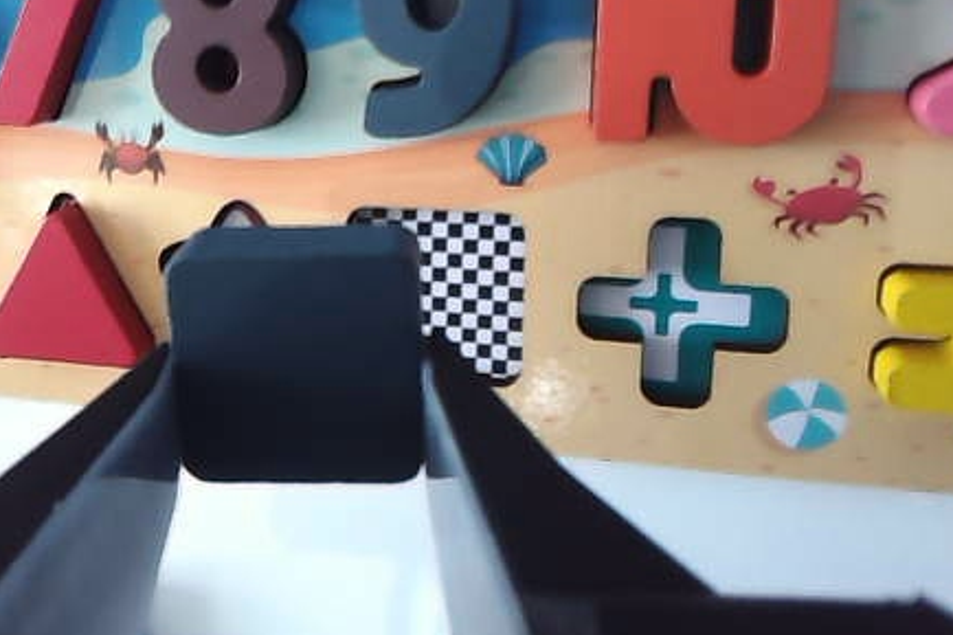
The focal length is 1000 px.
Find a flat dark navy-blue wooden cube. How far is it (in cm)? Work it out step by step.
Position in the image: (297, 350)
Edge pixels: (169, 358), (425, 353)
Size in the image = √((425 - 169)² + (358 - 353)²) = 256 px
Real size ≈ 2.9 cm
Depth = focal length × real size / size in the image = 1000 × 2.9 / 256 = 11.3 cm
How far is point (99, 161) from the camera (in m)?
0.214
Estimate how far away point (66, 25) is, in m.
0.201
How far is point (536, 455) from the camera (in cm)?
8.3
